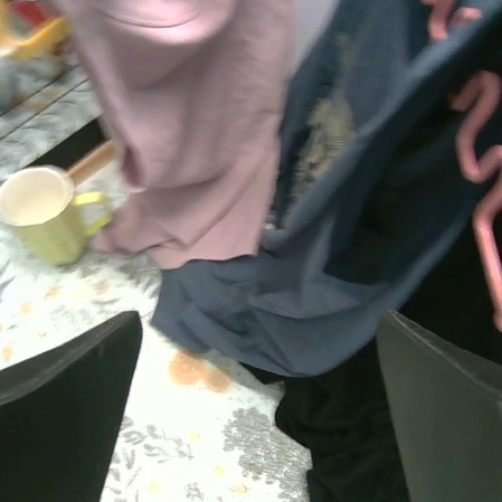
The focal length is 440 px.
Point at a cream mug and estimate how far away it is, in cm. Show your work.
Location: (39, 204)
Edges: (11, 176), (88, 240)
Apparent size = √((88 - 11)² + (240 - 176)²) = 100 px
Actual size ≈ 11.3 cm
Depth = focal length · actual size / apparent size = 440 · 11.3 / 100 = 49.7 cm
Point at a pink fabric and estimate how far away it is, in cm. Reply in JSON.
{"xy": [188, 67], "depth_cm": 41.9}
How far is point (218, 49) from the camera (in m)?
0.429
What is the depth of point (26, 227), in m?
0.474
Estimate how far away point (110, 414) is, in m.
0.119
